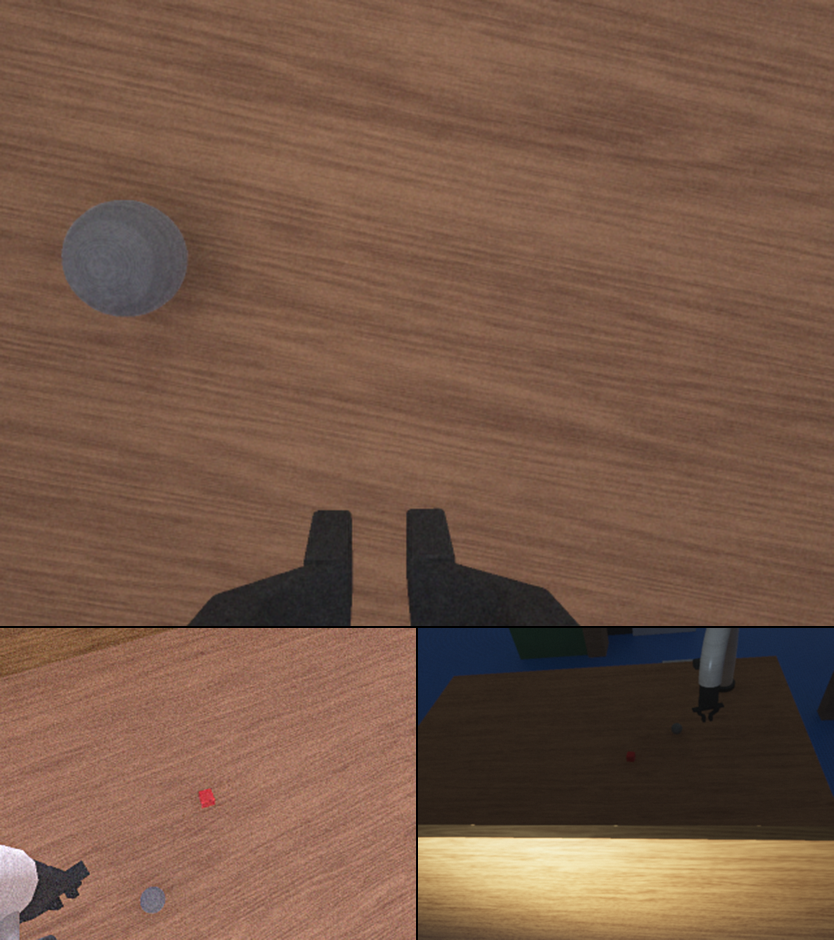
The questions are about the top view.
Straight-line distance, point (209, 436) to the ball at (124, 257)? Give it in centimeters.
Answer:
Just about 8.7 centimeters.
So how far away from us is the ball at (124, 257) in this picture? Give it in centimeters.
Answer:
Depth: 18.5 centimeters.
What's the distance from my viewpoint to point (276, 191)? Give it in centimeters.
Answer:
Maybe 22.1 centimeters.
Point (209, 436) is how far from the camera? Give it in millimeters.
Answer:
The camera is 240 millimeters from point (209, 436).
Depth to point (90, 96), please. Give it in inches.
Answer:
8.2 inches.
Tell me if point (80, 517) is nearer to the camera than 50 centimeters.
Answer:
yes
